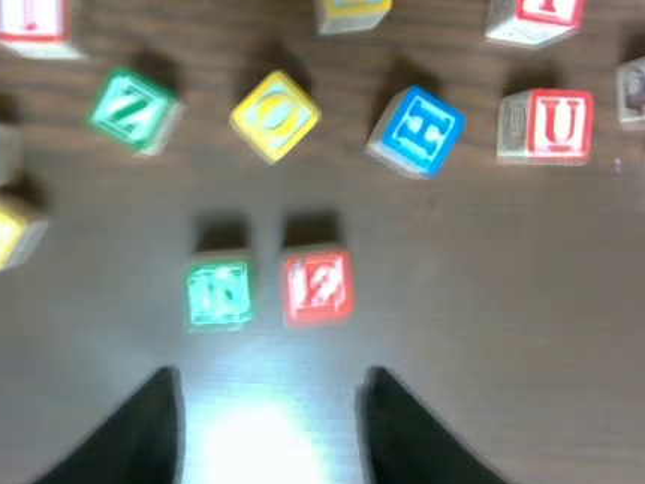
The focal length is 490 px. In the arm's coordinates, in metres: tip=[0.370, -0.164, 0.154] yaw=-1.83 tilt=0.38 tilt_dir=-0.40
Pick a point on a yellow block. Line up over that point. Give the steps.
Yellow block: at (274, 116)
Where the gripper would land: (249, 271)
Offset right in the image ≈ 0.011 m
Offset up in the image ≈ 0.071 m
Image right, in the arm's axes = (cos(yaw), sin(yaw)) = (cos(-1.83), sin(-1.83)) = (-0.256, -0.967)
Image up, in the arm's axes = (-sin(yaw), cos(yaw)) = (0.967, -0.256)
Move = offset right × image right + offset up × image up = 0.011 × (-0.256, -0.967) + 0.071 × (0.967, -0.256) = (0.066, -0.029) m
New position = tip + move = (0.370, -0.164) + (0.066, -0.029) = (0.436, -0.193) m
Length of the move = √(0.066² + (-0.029)²) = 0.072 m
Already lined up (within 0.02 m)? 0.072 ≥ 0.02, so no
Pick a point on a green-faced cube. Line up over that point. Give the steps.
Green-faced cube: at (135, 114)
Where the gripper would land: (249, 271)
Offset right in the image ≈ -0.052 m
Offset up in the image ≈ 0.072 m
Image right, in the arm's axes = (cos(yaw), sin(yaw)) = (cos(-1.83), sin(-1.83)) = (-0.256, -0.967)
Image up, in the arm's axes = (-sin(yaw), cos(yaw)) = (0.967, -0.256)
Move = offset right × image right + offset up × image up = -0.052 × (-0.256, -0.967) + 0.072 × (0.967, -0.256) = (0.083, 0.032) m
New position = tip + move = (0.370, -0.164) + (0.083, 0.032) = (0.453, -0.132) m
Length of the move = √(0.083² + 0.032²) = 0.089 m
Already lined up (within 0.02 m)? 0.089 ≥ 0.02, so no
